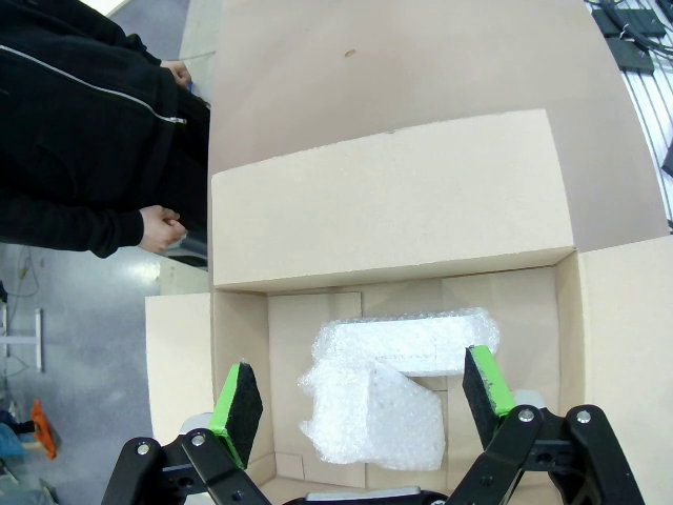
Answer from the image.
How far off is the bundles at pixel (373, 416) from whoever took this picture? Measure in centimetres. About 26.6 cm from the camera.
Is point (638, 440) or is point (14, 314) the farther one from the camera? Point (14, 314) is farther.
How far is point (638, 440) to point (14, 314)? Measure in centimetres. Best guess: 382.1 cm.
